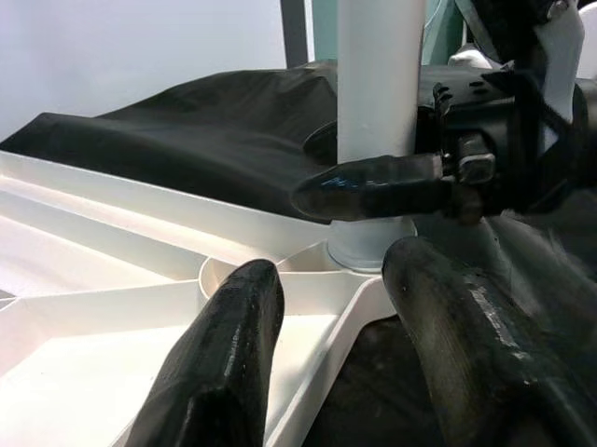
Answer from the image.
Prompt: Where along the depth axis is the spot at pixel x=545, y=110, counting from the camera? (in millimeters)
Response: It's roughly 139 millimeters from the lens.

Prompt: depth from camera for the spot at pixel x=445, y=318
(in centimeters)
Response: Close to 6.8 centimeters.

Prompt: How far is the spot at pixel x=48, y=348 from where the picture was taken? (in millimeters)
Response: 204 millimeters or so.

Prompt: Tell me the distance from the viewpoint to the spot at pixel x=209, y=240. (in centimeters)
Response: I'd say 26.5 centimeters.

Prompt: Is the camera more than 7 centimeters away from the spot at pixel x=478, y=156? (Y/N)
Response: Y.

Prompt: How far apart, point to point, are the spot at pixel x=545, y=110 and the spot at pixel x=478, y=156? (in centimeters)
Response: Around 2.9 centimeters, point to point.

